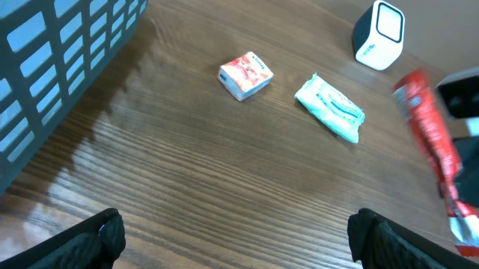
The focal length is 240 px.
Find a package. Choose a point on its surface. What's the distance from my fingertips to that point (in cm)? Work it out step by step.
Where the fingertips would meet: at (237, 220), depth ≈ 9.5 cm
Package: at (326, 103), depth ≈ 38.6 cm
Forward = object depth - fingertip depth = 38.6 - 9.5 = 29.1 cm
Right of the fingertips ≈ 13.9 cm
Down from the fingertips ≈ -8.4 cm
Total distance = √(forward² + right² + down²) = √(29.1² + 13.9² + (-8.4)²) = 33.3 cm
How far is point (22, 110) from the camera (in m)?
0.171
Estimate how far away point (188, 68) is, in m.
0.355
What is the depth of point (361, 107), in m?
0.467
